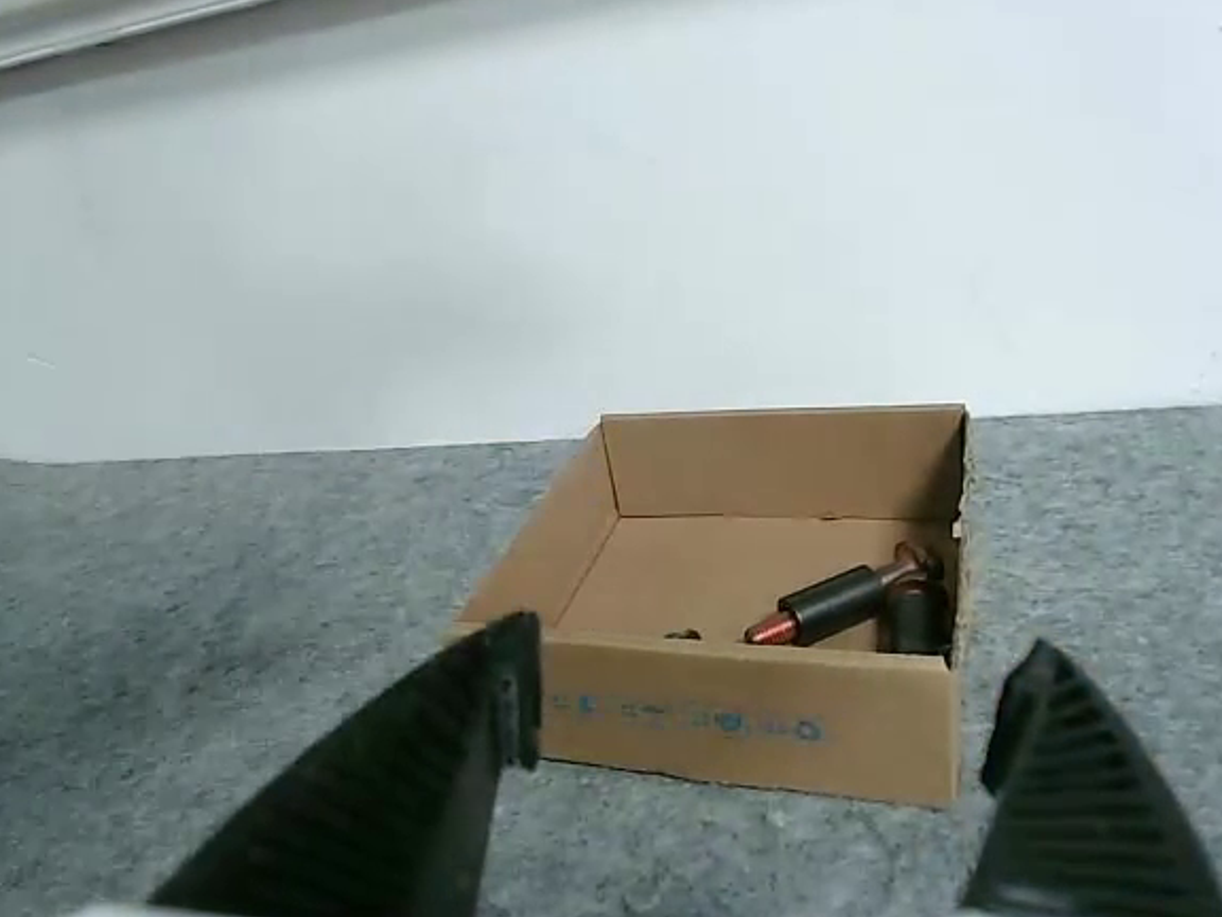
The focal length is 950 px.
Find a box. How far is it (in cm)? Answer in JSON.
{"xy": [758, 729], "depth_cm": 27.2}
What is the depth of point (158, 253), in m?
0.54
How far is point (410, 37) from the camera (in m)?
0.44
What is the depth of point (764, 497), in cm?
40.5
